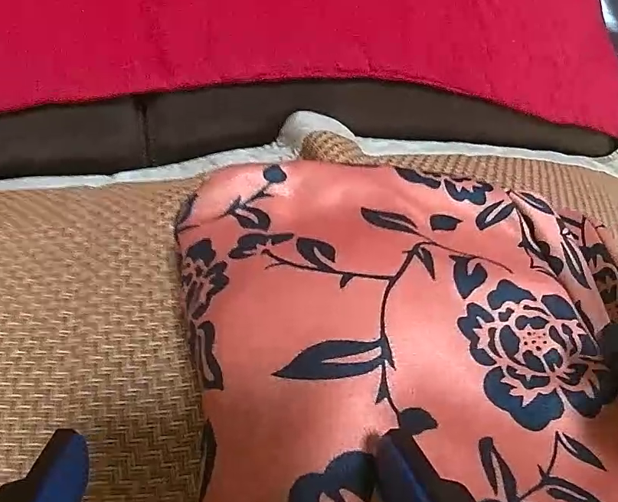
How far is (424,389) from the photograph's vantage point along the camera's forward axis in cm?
14.1

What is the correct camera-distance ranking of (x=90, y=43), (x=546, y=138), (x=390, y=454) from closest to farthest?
1. (x=390, y=454)
2. (x=90, y=43)
3. (x=546, y=138)

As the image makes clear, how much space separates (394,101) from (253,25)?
18.0 cm

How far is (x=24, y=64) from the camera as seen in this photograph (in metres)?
0.365

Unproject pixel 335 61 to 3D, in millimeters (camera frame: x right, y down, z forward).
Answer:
(33, -203, 480)

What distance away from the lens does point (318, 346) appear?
0.471 feet

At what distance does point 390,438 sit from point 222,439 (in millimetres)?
51

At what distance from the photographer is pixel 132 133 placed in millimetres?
445

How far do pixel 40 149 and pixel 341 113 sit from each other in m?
0.318

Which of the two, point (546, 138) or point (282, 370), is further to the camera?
point (546, 138)

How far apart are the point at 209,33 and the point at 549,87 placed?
471mm

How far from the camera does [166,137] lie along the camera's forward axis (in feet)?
1.519

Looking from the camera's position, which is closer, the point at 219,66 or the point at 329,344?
the point at 329,344

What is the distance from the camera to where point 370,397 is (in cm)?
13.2

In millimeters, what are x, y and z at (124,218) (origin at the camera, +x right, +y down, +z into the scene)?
(-139, -27, 340)

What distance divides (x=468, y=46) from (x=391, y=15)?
0.370 ft

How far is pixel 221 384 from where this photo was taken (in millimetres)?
142

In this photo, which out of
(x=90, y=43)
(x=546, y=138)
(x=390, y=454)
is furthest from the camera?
(x=546, y=138)

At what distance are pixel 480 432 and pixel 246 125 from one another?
41.5cm

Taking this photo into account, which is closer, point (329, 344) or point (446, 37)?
point (329, 344)

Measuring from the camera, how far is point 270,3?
0.439 m

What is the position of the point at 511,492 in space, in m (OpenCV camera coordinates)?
(0.064, 0.069, 0.120)

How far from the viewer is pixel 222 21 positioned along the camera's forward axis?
0.427 metres
